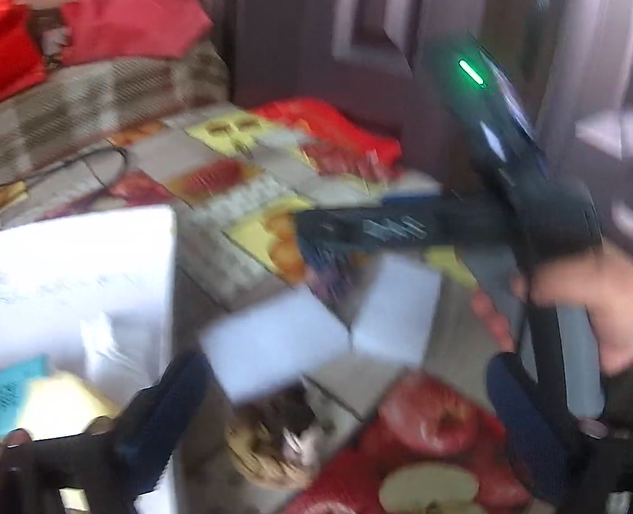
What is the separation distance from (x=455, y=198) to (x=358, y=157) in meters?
0.321

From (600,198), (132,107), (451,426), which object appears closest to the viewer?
(451,426)

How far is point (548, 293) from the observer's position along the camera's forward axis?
0.381 feet

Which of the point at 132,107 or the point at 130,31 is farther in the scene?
the point at 132,107

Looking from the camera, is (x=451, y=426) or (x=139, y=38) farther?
(x=139, y=38)

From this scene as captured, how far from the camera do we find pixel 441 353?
0.225 meters

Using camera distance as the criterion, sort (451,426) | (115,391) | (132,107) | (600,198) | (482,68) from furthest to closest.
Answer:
1. (132,107)
2. (600,198)
3. (451,426)
4. (115,391)
5. (482,68)

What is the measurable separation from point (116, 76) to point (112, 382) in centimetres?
56.8

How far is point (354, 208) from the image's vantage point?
156mm

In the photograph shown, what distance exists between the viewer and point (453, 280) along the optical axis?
11.08 inches

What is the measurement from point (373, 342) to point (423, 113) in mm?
546

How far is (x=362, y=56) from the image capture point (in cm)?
64.4

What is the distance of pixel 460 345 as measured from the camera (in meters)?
0.230

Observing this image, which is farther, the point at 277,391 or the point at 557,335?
the point at 277,391

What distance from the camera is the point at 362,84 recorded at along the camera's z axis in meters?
0.680

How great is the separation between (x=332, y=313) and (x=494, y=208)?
14.0 centimetres

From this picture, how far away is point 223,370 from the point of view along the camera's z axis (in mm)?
193

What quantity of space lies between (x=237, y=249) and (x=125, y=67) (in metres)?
0.474

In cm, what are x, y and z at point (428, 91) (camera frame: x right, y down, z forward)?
(20.7, -31.6, 58.1)

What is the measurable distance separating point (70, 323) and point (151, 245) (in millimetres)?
99

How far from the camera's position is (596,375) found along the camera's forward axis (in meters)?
0.121

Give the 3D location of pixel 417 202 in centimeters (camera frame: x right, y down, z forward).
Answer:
(4.3, -2.3, 14.2)

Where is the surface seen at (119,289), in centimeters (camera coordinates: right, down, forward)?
(-15.9, 2.6, 24.7)
